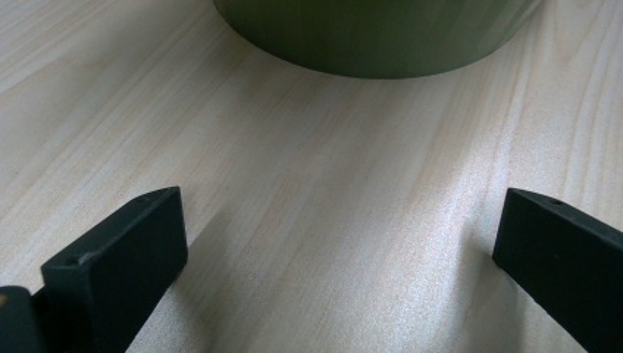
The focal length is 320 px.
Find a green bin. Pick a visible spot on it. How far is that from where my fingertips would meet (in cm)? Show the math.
Where the fingertips would meet: at (338, 197), depth ≈ 11.4 cm
Green bin: at (375, 36), depth ≈ 11.0 cm
Forward = object depth − fingertip depth = 11.0 − 11.4 = -0.4 cm
Right of the fingertips ≈ 1.3 cm
Down from the fingertips ≈ -5.6 cm
Straight-line distance = √(forward² + right² + down²) = √((-0.4)² + 1.3² + (-5.6)²) = 5.8 cm
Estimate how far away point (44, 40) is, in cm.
14.1
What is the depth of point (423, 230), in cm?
10.4
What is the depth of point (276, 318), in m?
0.09
